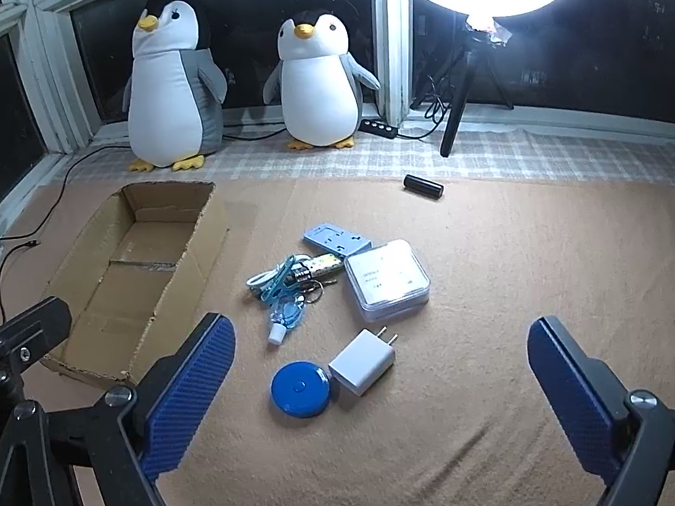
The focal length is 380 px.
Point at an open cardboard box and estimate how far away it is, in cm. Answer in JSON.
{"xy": [130, 272], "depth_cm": 38.9}
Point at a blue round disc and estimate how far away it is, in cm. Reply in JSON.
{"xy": [300, 390], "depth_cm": 28.3}
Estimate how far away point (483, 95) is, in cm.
65.5
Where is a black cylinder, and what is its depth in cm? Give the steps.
Pixel: (422, 185)
Edge pixels: (403, 181), (442, 194)
Apparent size = √((442 − 403)² + (194 − 181)²) = 41 px
Real size ≈ 5.5 cm
Depth = focal length × real size ÷ apparent size = 380 × 5.5 ÷ 41 = 51.0 cm
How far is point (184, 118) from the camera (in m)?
0.54
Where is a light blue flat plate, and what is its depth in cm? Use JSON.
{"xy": [337, 242], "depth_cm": 41.3}
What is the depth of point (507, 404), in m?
0.28
